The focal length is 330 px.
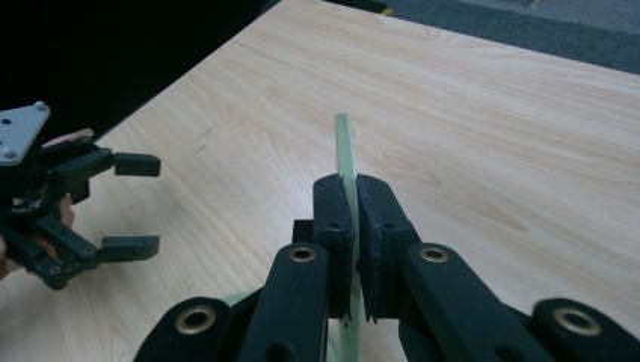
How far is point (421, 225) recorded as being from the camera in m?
0.263

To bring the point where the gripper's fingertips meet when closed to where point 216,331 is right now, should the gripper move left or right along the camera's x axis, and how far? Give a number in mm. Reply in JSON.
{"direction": "left", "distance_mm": 26}

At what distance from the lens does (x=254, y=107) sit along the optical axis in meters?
0.407

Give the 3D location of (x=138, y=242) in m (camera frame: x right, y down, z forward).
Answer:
(-0.138, 0.047, 0.249)

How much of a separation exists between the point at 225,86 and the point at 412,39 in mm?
251

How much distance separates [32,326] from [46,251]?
0.153 m

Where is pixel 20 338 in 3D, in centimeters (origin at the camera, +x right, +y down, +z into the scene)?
(-28.3, 15.0, 31.0)

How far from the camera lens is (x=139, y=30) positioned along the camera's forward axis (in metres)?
0.947

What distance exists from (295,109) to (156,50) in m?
0.844

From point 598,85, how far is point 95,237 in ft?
1.704

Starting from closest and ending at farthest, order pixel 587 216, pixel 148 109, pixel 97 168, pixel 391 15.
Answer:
1. pixel 587 216
2. pixel 97 168
3. pixel 148 109
4. pixel 391 15

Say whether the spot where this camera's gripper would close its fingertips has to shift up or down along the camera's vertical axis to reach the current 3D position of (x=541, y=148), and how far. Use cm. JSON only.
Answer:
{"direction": "up", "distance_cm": 3.3}

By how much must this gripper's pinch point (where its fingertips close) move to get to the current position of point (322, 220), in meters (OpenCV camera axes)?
(-0.008, 0.004, -0.030)

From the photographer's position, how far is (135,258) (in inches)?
9.93

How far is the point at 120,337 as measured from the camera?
28.1cm

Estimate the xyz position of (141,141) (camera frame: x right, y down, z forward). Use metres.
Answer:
(-0.237, -0.053, 0.435)

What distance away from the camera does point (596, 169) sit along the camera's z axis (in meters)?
0.249

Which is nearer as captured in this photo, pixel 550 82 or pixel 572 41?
pixel 550 82

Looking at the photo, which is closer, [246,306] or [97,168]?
[246,306]

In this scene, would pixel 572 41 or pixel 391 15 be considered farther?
pixel 391 15

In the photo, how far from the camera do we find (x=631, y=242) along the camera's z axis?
21.7cm

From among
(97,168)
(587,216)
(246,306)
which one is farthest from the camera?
(97,168)

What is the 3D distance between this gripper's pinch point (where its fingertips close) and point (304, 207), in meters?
0.193

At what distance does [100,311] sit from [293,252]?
0.319 meters

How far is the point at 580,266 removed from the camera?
0.711ft

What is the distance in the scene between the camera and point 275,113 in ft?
1.279

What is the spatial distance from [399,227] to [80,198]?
33.0 cm
